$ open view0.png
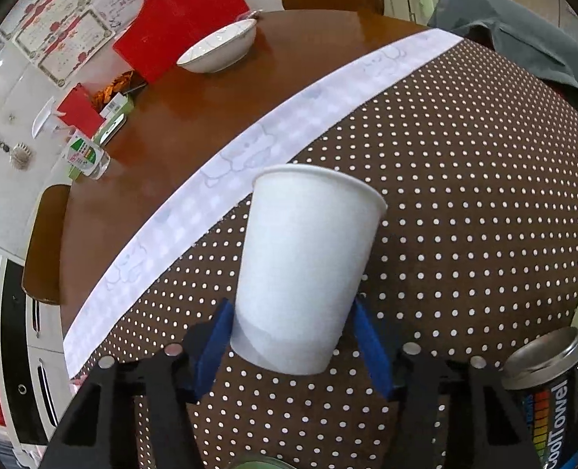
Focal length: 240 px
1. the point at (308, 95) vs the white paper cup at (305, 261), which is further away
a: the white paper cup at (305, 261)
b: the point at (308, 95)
b
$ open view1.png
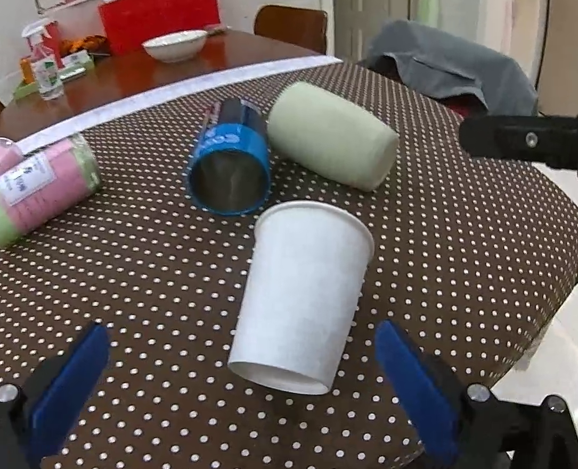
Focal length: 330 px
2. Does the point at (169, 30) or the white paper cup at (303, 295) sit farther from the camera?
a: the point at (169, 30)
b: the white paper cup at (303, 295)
a
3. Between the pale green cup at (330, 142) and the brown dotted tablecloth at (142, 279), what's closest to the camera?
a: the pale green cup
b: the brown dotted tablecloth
b
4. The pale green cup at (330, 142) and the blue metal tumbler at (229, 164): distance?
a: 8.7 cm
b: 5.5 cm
a
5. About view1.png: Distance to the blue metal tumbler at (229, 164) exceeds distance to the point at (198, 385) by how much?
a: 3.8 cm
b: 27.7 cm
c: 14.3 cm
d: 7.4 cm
d
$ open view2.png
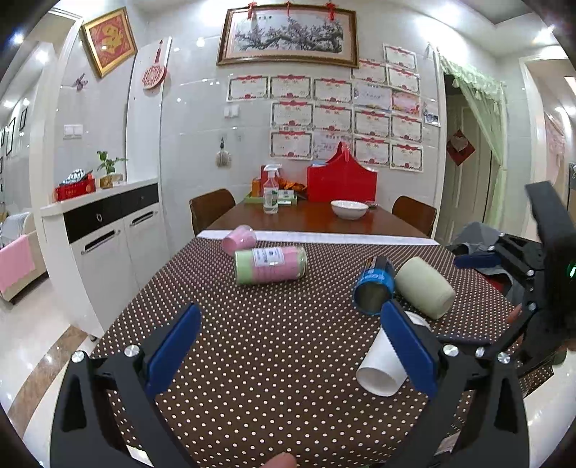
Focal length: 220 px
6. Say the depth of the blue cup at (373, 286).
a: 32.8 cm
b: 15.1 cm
a
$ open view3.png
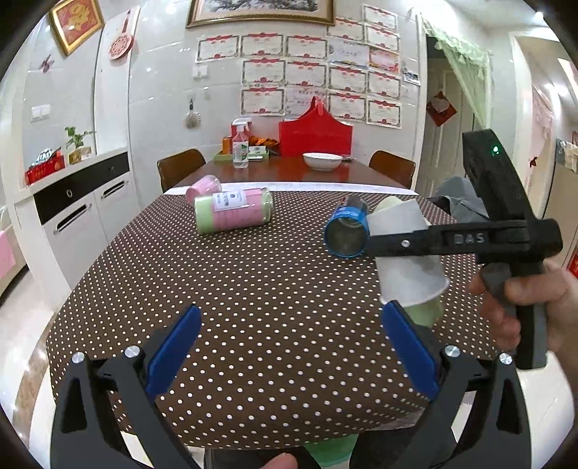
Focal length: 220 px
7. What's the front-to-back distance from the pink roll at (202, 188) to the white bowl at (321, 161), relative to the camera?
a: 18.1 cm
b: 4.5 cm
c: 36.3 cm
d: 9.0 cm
c
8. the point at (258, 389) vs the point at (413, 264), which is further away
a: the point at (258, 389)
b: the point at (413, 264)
b
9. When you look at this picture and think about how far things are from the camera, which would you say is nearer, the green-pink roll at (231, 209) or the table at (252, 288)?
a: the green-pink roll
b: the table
b
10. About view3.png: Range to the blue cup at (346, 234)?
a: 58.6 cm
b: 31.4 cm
b
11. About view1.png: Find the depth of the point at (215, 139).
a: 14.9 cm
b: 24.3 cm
b
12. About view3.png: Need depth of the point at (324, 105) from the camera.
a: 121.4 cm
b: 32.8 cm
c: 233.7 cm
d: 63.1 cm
a
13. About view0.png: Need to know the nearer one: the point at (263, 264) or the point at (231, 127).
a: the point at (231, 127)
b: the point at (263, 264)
b
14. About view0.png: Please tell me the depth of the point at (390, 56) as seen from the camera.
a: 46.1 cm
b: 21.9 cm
b
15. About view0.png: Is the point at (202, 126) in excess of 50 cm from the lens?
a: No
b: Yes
a
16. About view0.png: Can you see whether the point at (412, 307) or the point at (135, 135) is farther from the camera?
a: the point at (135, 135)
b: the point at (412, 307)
a
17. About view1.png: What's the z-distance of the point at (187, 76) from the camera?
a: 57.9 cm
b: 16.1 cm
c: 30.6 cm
a
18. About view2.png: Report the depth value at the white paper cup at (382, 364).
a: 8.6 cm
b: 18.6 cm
b
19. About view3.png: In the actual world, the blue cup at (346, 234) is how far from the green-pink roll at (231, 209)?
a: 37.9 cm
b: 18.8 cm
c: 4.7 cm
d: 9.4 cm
b
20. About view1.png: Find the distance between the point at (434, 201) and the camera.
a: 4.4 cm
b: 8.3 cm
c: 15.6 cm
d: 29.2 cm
d
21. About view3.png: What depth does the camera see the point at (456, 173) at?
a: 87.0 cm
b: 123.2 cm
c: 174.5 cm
c
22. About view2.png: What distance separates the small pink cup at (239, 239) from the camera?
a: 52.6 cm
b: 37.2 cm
a
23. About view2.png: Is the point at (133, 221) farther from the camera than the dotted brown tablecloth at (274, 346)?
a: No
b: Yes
b
